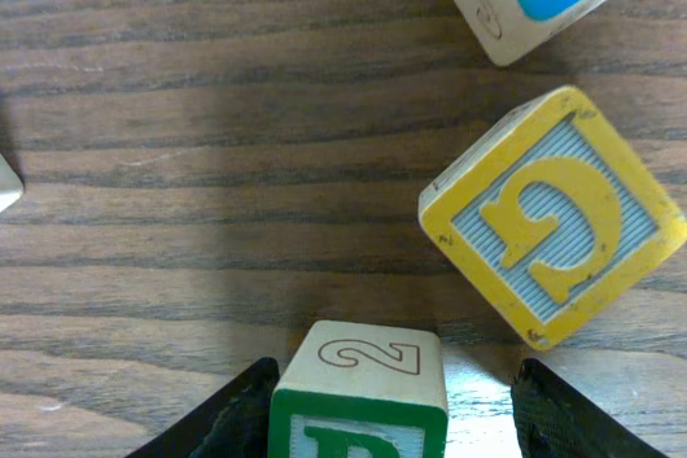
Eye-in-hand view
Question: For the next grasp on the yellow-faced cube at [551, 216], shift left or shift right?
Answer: Pretty sure it's right.

